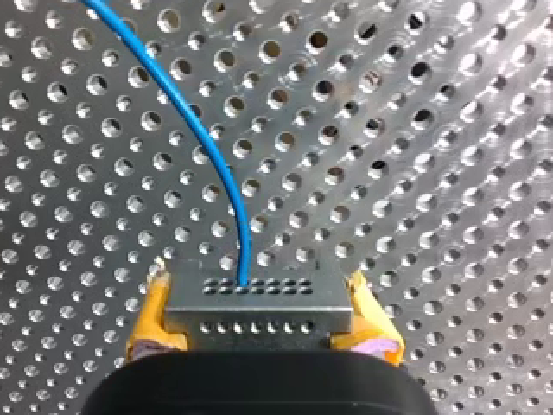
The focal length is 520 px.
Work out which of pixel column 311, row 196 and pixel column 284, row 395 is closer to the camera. Comparing how far pixel column 311, row 196 and pixel column 284, row 395 are from the camera, the nearer is pixel column 284, row 395.
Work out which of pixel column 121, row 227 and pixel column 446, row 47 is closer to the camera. Comparing how far pixel column 121, row 227 and pixel column 446, row 47 are from the camera, the nearer is pixel column 446, row 47.
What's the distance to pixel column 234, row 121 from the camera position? The image puts pixel column 234, row 121 at a depth of 238 millimeters.
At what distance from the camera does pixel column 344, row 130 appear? The camera sees pixel column 344, row 130 at a depth of 236 millimeters.
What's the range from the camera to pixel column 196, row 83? Seen from the camera, pixel column 196, row 83 lies at a depth of 232 millimeters.
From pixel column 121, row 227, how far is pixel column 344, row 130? Pixel column 121, row 227 and pixel column 344, row 130 are 124 millimeters apart.
